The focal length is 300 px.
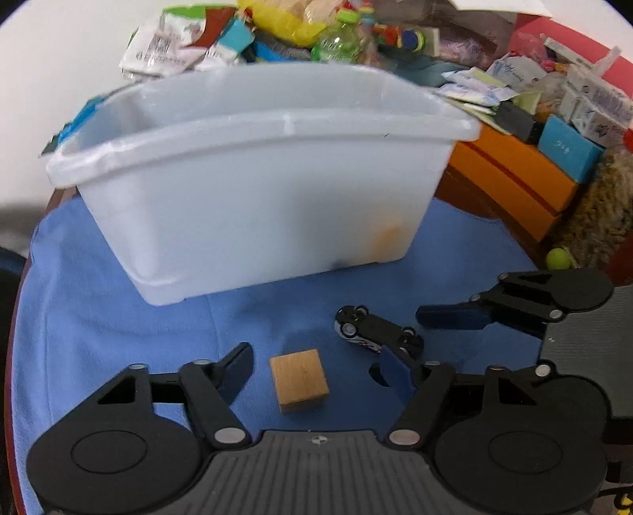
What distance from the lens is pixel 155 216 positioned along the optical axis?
14.7 centimetres

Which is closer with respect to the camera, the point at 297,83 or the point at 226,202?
the point at 226,202

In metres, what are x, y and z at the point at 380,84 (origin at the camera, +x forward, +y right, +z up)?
(0.245, 0.065, 0.198)

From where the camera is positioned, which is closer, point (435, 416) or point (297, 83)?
point (435, 416)

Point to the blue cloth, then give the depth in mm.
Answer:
(118, 317), 199 mm

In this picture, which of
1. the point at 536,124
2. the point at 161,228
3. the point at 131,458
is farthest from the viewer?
the point at 536,124

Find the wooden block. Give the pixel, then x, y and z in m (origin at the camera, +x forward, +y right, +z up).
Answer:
(299, 379), at (0.161, -0.010, -0.056)

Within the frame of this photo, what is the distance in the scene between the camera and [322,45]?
304mm

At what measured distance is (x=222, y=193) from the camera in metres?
0.152

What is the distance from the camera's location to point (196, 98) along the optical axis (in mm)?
228

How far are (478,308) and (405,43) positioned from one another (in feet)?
1.753

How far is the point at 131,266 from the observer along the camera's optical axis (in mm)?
171

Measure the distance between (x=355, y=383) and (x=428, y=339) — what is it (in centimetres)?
6.9

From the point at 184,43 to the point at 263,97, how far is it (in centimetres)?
19.1

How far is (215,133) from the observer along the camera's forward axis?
0.114 m

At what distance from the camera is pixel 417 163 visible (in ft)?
0.574

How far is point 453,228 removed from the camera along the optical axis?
30.8cm

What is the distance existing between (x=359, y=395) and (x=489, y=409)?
128 mm

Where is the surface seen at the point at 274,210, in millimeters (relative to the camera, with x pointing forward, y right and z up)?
(175, -26, 43)
